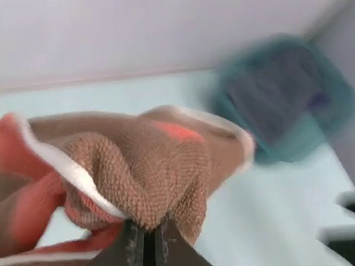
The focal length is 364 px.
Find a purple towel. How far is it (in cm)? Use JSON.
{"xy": [282, 89], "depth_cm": 79.0}
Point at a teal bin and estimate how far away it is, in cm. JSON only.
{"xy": [319, 130], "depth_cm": 78.7}
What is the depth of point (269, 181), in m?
0.717
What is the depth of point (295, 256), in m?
0.666
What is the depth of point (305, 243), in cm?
68.6
